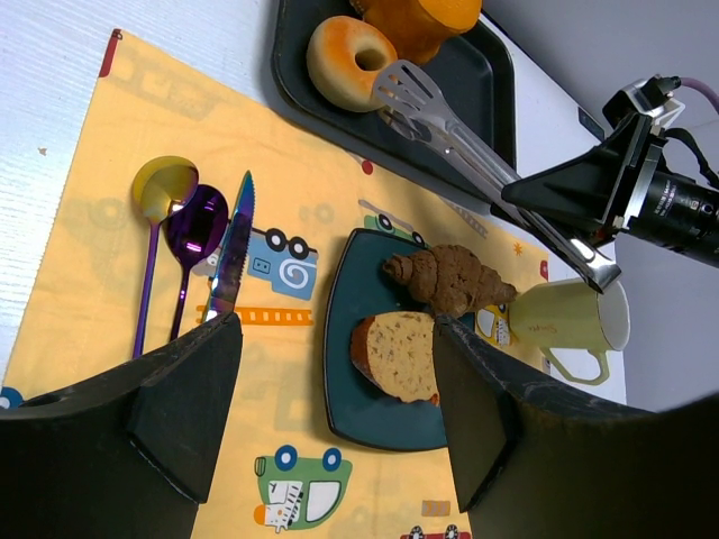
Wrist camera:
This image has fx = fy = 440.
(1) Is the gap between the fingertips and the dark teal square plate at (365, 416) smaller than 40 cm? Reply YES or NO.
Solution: YES
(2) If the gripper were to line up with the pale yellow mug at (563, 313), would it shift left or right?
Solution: Going by the photo, right.
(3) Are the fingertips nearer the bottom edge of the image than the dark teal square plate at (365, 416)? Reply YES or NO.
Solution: NO.
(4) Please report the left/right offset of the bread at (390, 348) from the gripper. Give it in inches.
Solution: Close to 1.5 in to the right.
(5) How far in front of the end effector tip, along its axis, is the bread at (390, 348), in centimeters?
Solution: The bread at (390, 348) is 10.2 cm ahead.
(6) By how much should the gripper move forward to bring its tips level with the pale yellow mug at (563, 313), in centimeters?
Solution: Around 18.7 cm forward.
